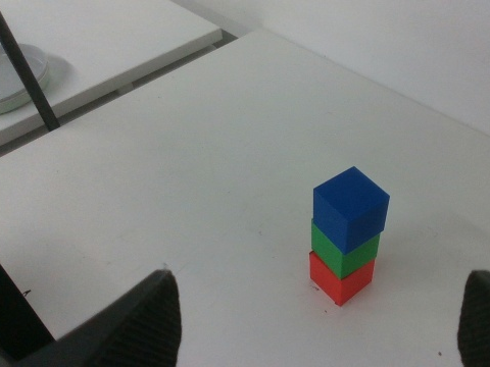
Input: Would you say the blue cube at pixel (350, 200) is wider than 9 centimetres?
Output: No
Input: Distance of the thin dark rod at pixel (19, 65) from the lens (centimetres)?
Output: Looks like 65 centimetres.
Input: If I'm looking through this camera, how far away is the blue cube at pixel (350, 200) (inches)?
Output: Looks like 16 inches.
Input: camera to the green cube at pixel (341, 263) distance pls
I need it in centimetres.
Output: It's about 45 centimetres away.
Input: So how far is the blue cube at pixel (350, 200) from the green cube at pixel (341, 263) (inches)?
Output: 3 inches
